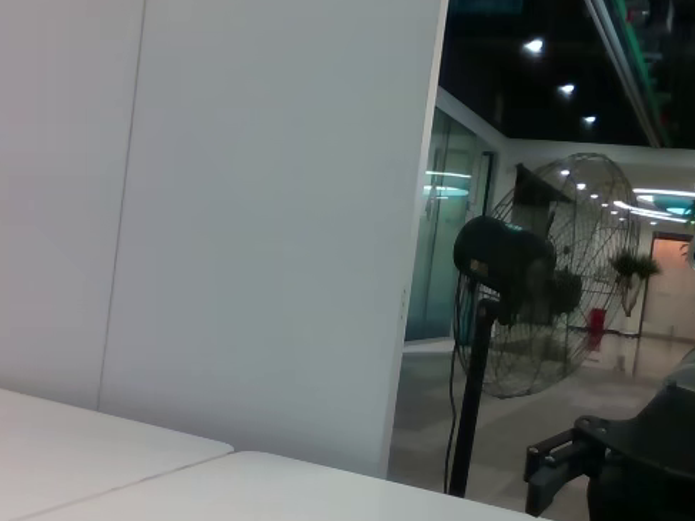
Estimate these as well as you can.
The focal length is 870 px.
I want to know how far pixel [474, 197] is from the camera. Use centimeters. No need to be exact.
626
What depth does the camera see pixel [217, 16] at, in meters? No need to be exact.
1.09
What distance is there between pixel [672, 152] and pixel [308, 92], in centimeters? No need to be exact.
607
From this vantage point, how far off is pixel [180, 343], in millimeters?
1093
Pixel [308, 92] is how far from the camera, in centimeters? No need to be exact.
104
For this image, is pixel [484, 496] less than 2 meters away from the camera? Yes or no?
no
